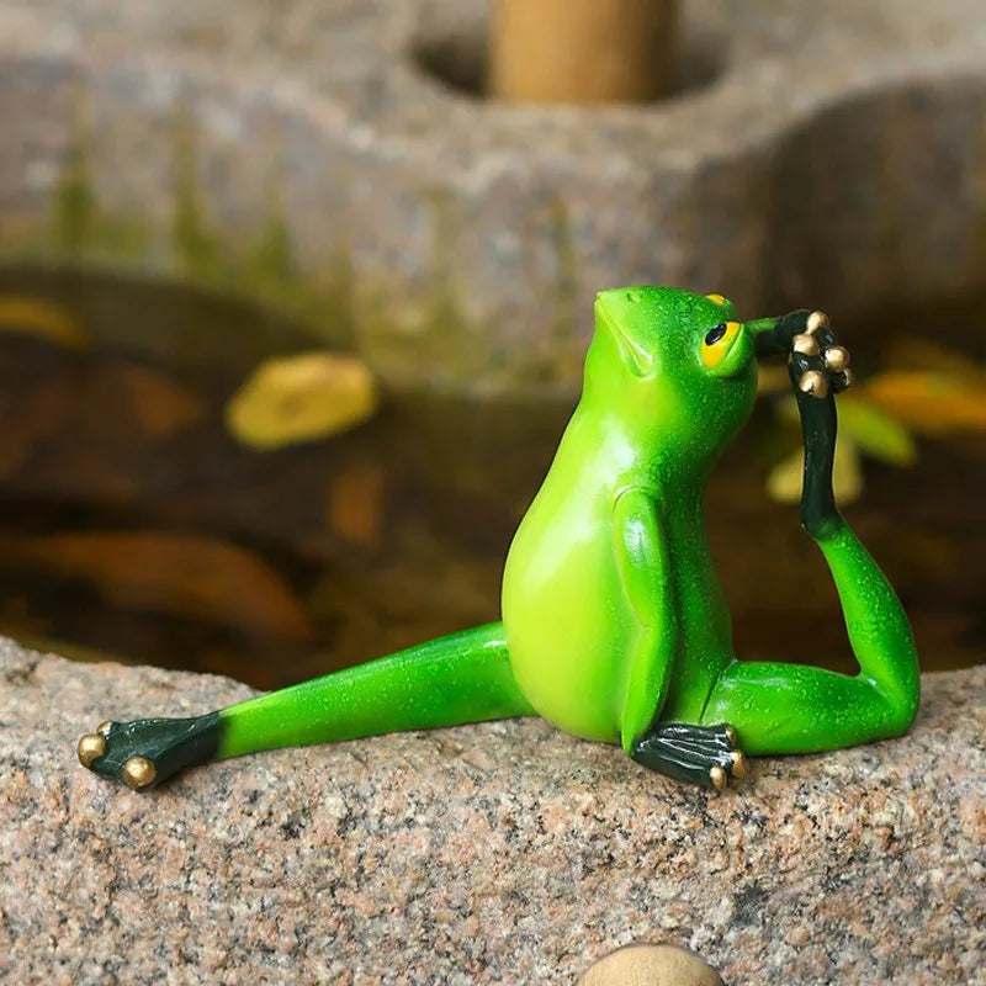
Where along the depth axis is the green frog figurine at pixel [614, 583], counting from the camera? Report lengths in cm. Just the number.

48.7

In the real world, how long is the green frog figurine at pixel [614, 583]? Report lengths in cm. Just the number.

14.5

